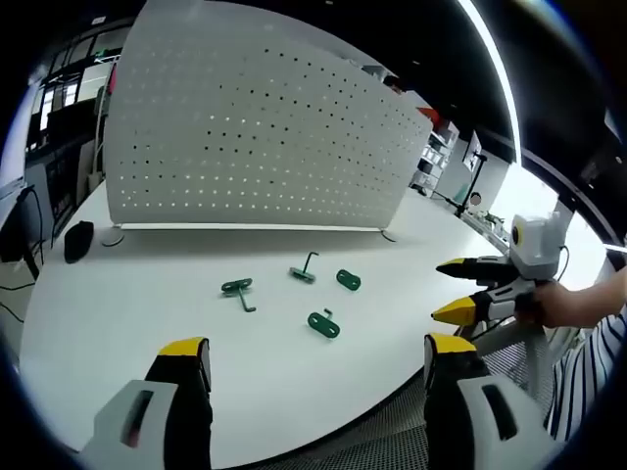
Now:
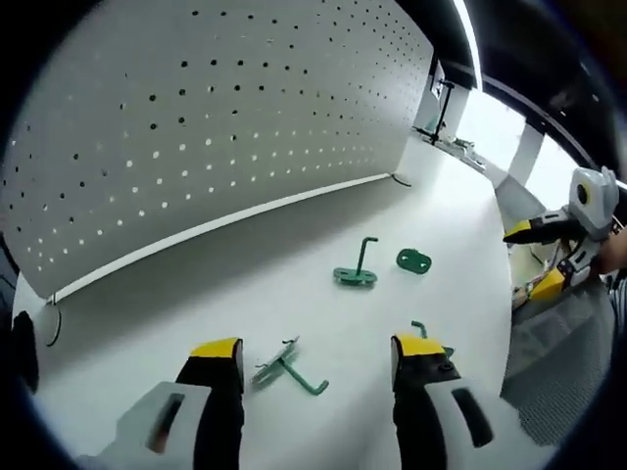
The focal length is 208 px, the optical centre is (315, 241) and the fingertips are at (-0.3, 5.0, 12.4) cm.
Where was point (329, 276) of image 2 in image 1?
[288, 270]
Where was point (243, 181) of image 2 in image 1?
[259, 207]
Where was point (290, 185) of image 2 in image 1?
[291, 217]
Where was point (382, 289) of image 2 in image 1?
[318, 288]
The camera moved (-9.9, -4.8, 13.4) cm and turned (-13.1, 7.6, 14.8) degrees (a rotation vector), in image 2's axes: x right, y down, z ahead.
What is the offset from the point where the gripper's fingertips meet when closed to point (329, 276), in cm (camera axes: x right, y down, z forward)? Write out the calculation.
In image 1: (288, 270)
Lens distortion: small
With the camera's turn undone = (288, 270) rotated by (13.1, -7.6, -14.8) degrees = (262, 232)
Shift in x = 262 - 329 = -67 px
Pixels from centre = 262 - 315 = -53 px
Depth = (focal length * move right - pixels from centre * move ahead) / shift = (208 * (-9.9) - (-53) * 13.4) / (-67) = (-2059.2 - (-710.2)) / (-67) = -1349 / (-67) = 20.1 cm
Right of the camera = (x - centre x) * depth / focal length = (329 - 315) * 20.1 / 208 = 1.4 cm
Down from the camera = (y - centre y) * depth / focal length = (276 - 241) * 20.1 / 208 = 3.4 cm
Offset = (right, down, depth) - fingertips = (1.4, 3.4, 20.1) - (-0.3, 5.0, 12.4) = (1.7, -1.6, 7.7) cm
Would the fingertips close on that exact spot? no
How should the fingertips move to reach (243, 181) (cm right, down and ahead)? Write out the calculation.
In image 1: (259, 207)
Lens distortion: too large to triangulate
Depth by eye ~ 21.6 cm
Right of the camera ~ -8.1 cm
Down from the camera ~ -6.7 cm
Offset = (right, down, depth) - fingertips = (-8.1, -6.7, 21.6) - (-0.3, 5.0, 12.4) = (-7.8, -11.7, 9.2) cm
Would the fingertips close on that exact spot? no
